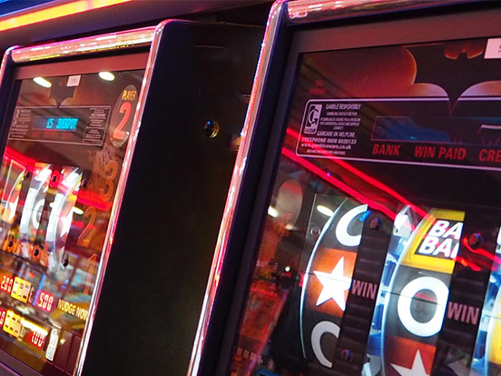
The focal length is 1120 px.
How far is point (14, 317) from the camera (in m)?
2.210
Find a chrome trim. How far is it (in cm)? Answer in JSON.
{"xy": [84, 343], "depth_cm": 187.2}
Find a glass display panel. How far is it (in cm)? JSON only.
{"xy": [53, 216], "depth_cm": 219.7}
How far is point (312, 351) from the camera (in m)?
1.550
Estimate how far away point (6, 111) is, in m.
2.445
